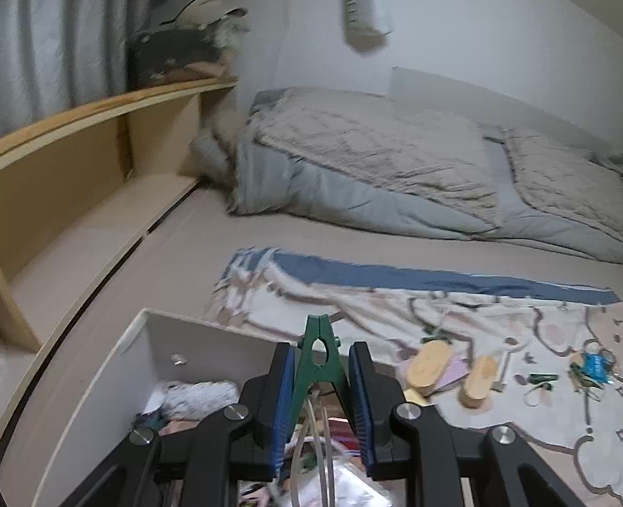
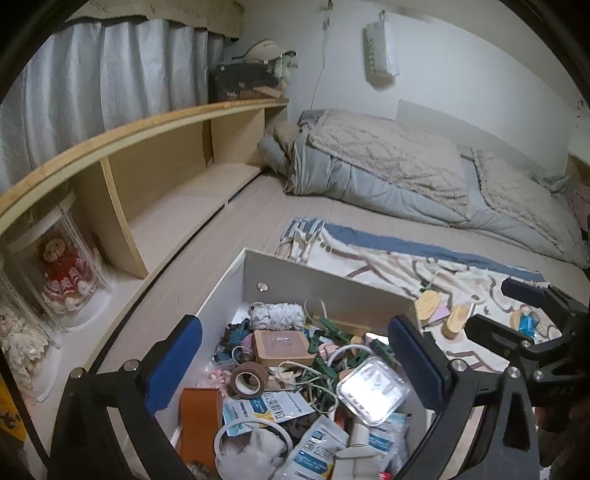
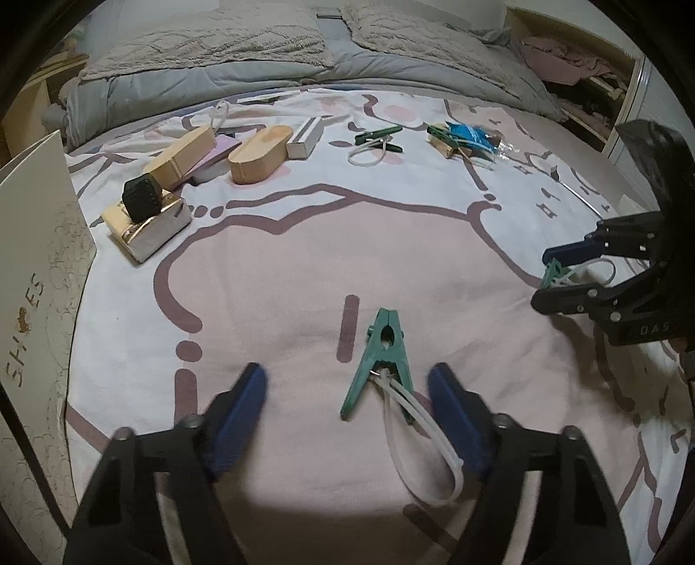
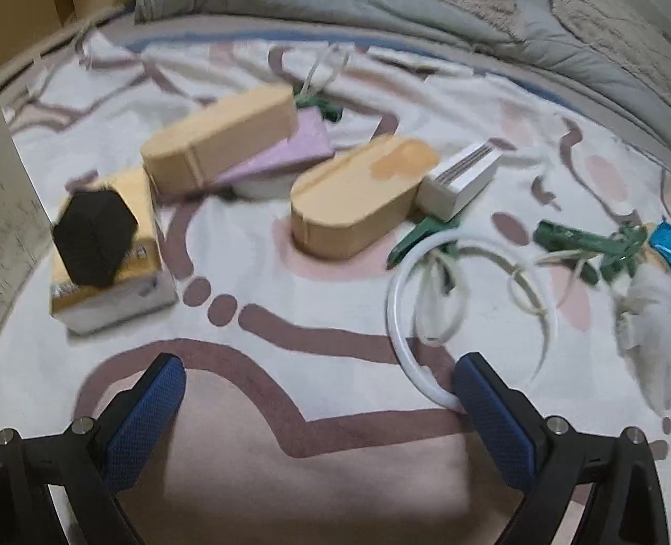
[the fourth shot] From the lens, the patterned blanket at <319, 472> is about 9.1cm away.
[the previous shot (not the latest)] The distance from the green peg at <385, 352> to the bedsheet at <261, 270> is 8.3cm.
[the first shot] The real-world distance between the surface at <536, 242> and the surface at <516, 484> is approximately 98.0cm.
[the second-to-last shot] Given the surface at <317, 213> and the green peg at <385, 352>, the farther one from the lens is the surface at <317, 213>.
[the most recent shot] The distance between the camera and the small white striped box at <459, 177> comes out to 14.7cm.
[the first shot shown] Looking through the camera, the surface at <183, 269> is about 55.3cm away.
